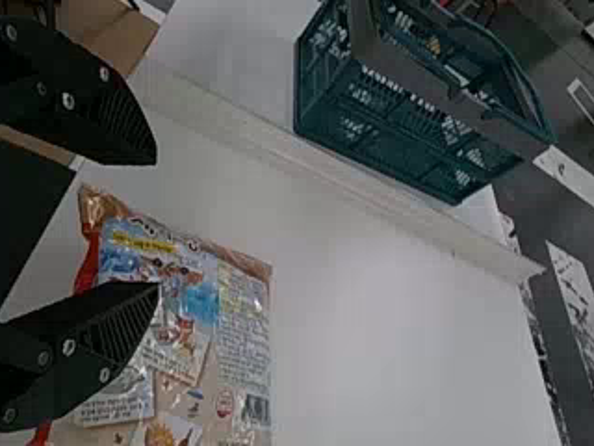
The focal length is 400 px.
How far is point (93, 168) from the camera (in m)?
0.339
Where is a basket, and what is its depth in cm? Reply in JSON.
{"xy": [405, 88], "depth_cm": 43.0}
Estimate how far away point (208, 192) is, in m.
0.388
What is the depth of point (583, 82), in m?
5.874
